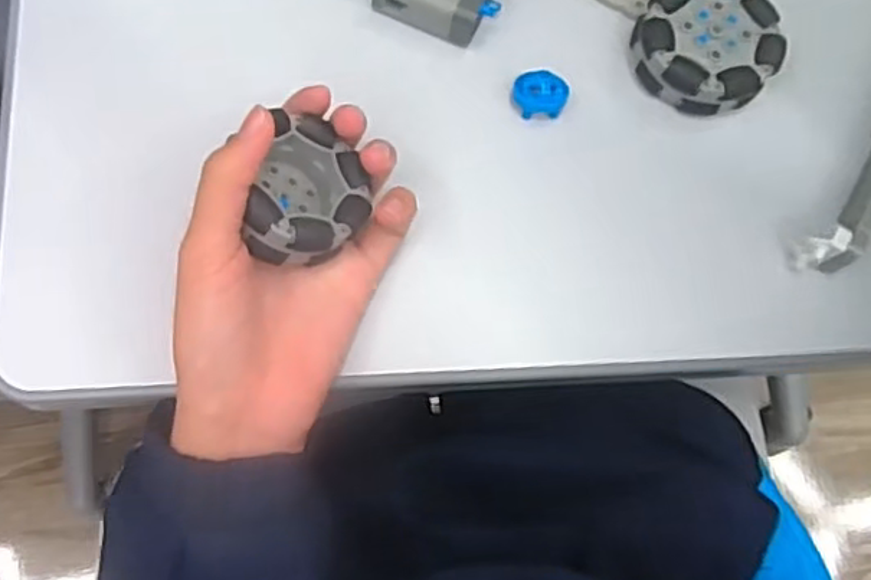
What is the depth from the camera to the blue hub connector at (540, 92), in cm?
37.8
